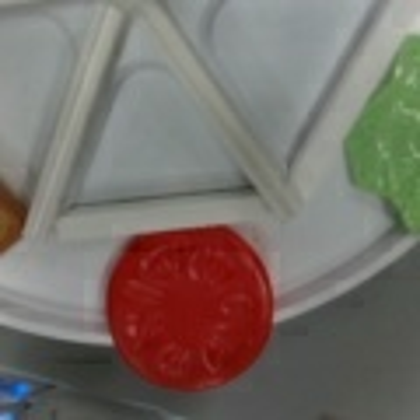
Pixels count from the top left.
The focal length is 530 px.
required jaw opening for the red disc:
62 mm
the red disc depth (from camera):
204 mm
